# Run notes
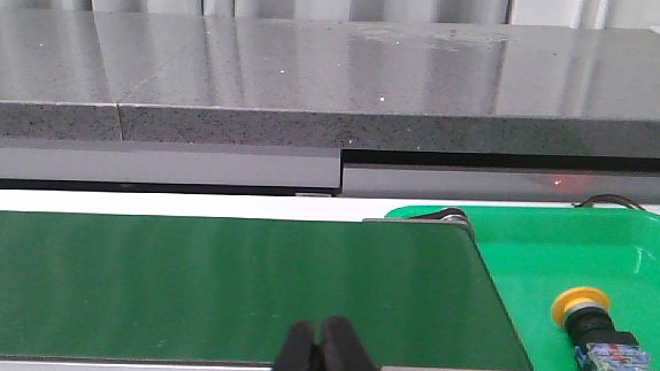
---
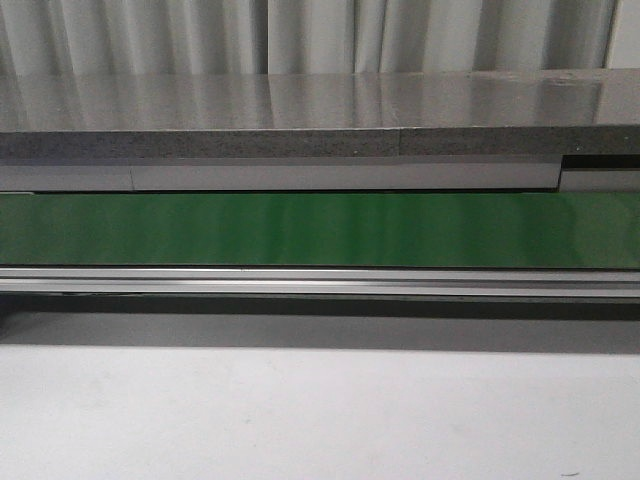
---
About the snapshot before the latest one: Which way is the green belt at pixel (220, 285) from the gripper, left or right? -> left
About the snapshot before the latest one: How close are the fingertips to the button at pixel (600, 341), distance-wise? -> 29.0 cm
